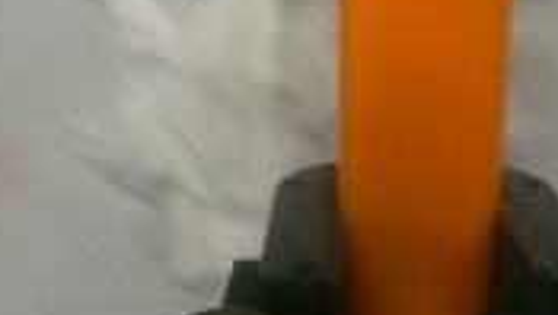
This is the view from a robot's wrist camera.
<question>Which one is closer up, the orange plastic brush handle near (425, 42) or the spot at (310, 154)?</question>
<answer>the orange plastic brush handle near (425, 42)</answer>
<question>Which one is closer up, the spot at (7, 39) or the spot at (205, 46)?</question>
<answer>the spot at (205, 46)</answer>
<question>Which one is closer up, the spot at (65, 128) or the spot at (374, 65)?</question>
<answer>the spot at (374, 65)</answer>
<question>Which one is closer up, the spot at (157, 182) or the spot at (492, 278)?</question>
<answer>the spot at (492, 278)</answer>
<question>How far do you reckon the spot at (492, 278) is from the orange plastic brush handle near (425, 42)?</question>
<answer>approx. 3.3 cm</answer>
